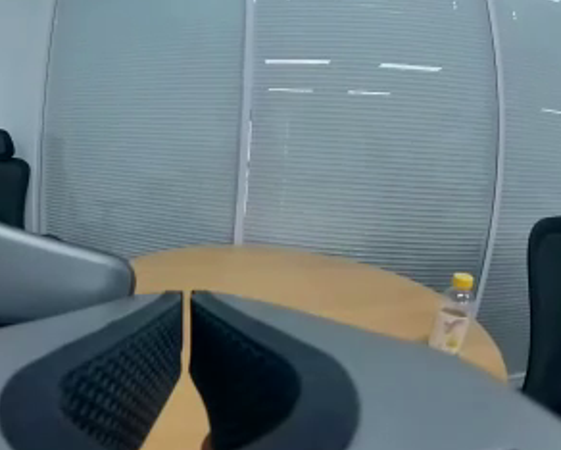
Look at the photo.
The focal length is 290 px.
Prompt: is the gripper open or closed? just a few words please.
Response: almost fully closed

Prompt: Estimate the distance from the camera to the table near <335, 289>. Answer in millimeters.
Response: 884 mm.

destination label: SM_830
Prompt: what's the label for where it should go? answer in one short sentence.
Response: the destination label is SM_830.

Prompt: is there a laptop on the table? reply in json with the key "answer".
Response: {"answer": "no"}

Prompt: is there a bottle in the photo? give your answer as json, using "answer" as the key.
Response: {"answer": "yes"}

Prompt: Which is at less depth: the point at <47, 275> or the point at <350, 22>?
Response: The point at <47, 275>.

